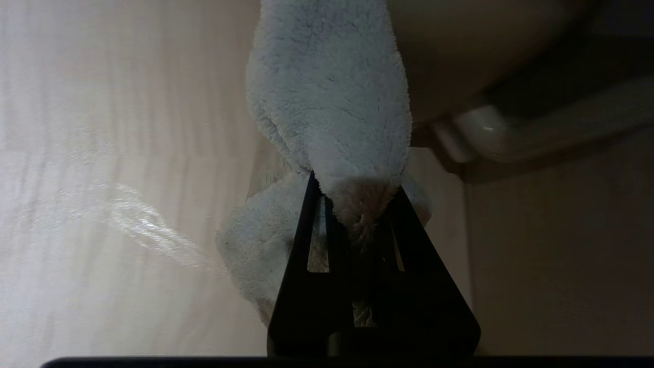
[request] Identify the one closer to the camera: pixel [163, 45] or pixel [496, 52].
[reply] Of pixel [163, 45] and pixel [496, 52], nearest the camera position is pixel [496, 52].
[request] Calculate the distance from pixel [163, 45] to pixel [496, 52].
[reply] A string stretched from pixel [163, 45] to pixel [496, 52] would measure 0.226 metres.
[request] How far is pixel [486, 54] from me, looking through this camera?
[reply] Along the camera's viewing axis, pixel [486, 54] is 0.149 metres out.
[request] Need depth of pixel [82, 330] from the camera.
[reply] Pixel [82, 330] sits 0.203 metres from the camera.
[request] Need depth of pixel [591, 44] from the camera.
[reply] From the lens, pixel [591, 44] is about 0.147 metres away.
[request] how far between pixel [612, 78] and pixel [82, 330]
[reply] Measured point to point, pixel [612, 78] and pixel [82, 330] are 0.313 metres apart.
